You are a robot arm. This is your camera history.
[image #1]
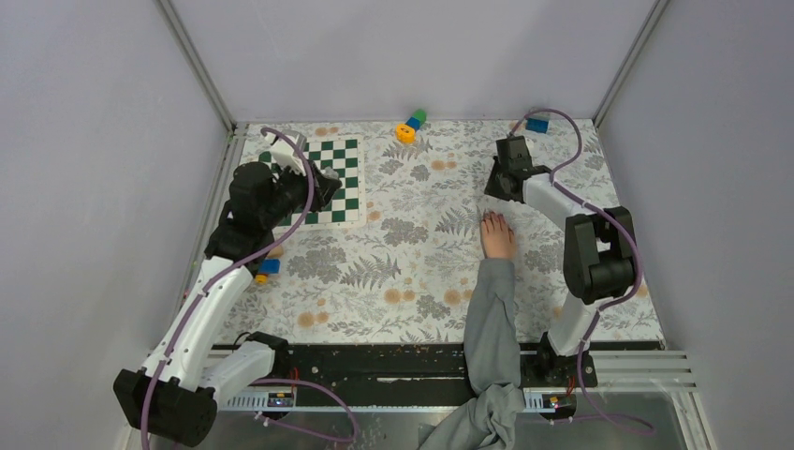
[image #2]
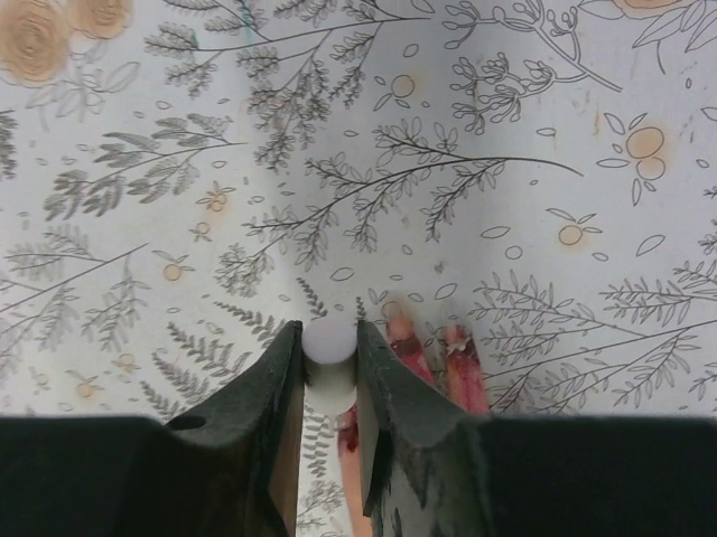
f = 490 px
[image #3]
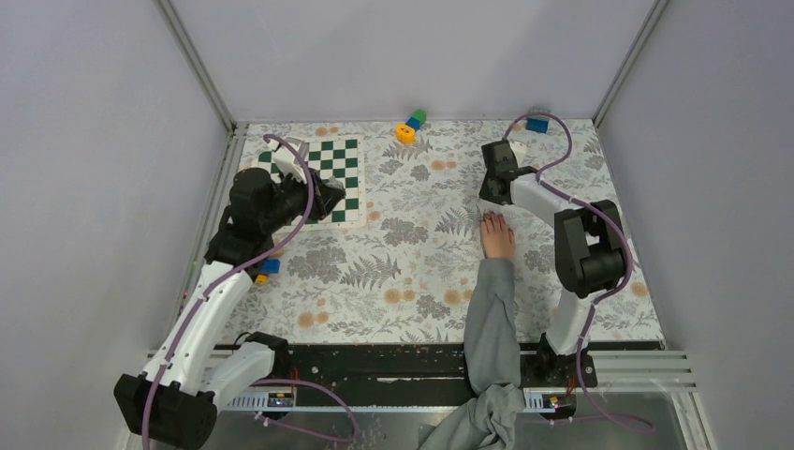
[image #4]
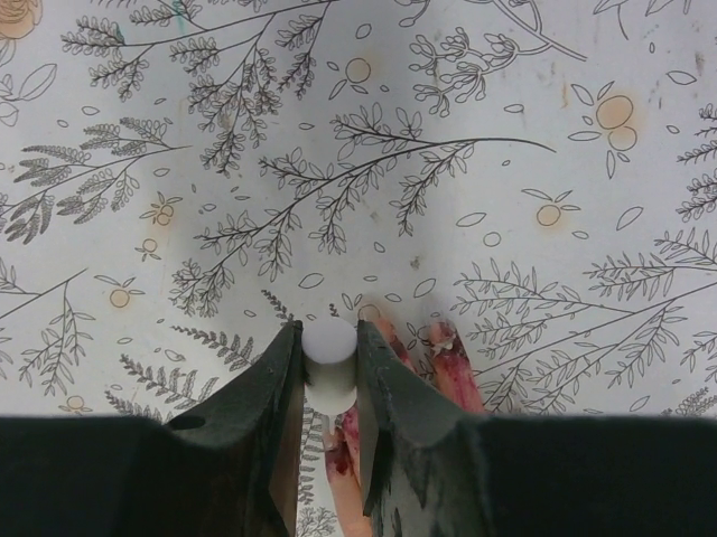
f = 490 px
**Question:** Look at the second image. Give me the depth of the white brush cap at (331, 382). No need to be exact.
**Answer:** 13 cm from the camera.

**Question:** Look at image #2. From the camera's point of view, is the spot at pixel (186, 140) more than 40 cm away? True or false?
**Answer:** False

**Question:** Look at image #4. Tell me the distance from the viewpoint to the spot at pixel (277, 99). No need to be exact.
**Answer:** It's 18 cm away.

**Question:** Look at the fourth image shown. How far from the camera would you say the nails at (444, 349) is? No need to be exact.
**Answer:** 19 cm or so.

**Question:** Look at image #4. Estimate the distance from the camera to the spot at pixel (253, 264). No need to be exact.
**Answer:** Maybe 19 cm.

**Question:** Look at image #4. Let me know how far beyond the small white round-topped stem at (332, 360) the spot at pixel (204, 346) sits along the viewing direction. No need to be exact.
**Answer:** 8 cm more distance.

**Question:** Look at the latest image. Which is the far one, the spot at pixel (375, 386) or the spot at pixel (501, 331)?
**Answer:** The spot at pixel (501, 331) is deeper.

